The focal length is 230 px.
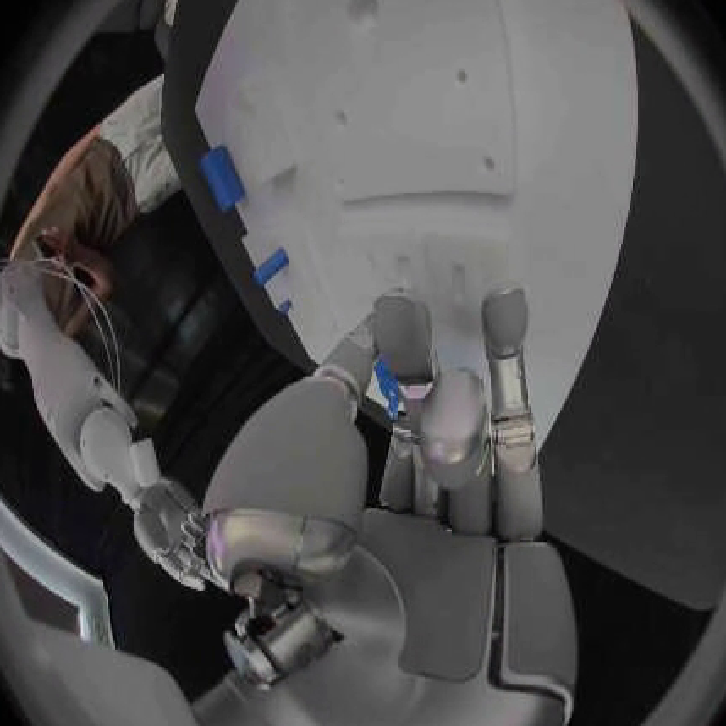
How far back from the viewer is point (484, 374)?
0.151 metres

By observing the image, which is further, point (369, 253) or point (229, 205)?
point (229, 205)

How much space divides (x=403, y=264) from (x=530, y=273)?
0.076 meters

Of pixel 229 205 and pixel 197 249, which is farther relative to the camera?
pixel 197 249

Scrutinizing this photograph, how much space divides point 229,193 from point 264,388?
1032 millimetres

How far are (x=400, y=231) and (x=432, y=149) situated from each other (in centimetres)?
4.4

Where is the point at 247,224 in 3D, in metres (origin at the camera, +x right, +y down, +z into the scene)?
(-0.160, -0.155, 0.278)

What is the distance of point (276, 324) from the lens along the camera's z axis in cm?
49.7

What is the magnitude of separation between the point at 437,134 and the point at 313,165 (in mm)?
102

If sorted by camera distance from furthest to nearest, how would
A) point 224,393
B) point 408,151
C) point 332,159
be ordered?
point 224,393 → point 332,159 → point 408,151

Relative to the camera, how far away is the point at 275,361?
4.120 ft

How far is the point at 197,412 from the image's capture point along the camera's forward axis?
1175 millimetres

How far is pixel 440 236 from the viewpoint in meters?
0.112

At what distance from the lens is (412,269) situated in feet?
0.459

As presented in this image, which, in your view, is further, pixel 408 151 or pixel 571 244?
pixel 408 151

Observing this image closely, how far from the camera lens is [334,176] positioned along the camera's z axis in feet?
0.443

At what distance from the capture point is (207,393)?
1.197 meters

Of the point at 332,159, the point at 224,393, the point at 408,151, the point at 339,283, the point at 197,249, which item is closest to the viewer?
the point at 408,151

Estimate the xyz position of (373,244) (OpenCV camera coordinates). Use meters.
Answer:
(0.006, -0.064, 0.149)

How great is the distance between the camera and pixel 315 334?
1.116ft

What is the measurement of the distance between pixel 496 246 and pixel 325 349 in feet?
0.924

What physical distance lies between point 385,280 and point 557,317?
115 mm

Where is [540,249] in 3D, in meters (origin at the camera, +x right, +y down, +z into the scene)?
(0.084, -0.045, 0.085)
